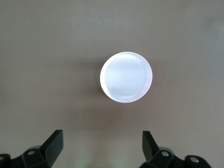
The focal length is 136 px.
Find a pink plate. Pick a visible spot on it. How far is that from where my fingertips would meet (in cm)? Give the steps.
Where the fingertips would meet: pixel (103, 133), depth ≈ 16.4 cm
Pink plate: pixel (126, 77), depth ≈ 49.4 cm
Ahead = object depth − fingertip depth = 49.4 − 16.4 = 33.0 cm
Right of the fingertips ≈ 6.0 cm
Down from the fingertips ≈ -8.5 cm
Distance = √(ahead² + right² + down²) = √(33.0² + 6.0² + (-8.5)²) = 34.6 cm
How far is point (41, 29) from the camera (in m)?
0.44
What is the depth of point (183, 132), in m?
0.58
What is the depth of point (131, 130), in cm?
56.5
